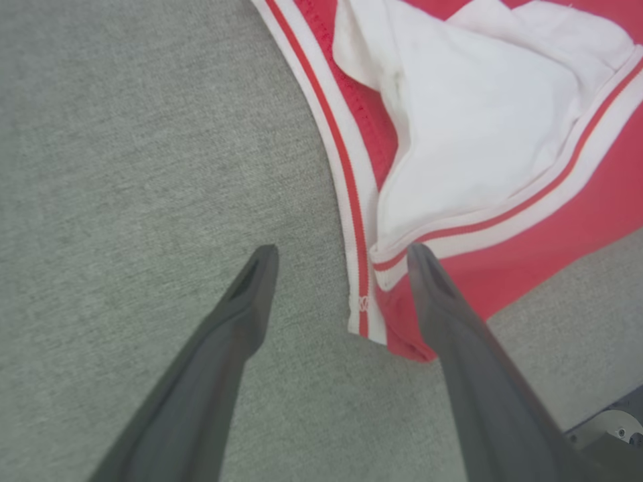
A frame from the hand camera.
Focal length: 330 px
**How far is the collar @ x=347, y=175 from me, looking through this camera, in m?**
0.132

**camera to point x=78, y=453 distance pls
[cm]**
13.3

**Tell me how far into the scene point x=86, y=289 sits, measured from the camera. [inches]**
5.3

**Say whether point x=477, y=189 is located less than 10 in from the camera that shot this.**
Yes

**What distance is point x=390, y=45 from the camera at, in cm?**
11.3

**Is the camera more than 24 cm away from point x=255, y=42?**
No

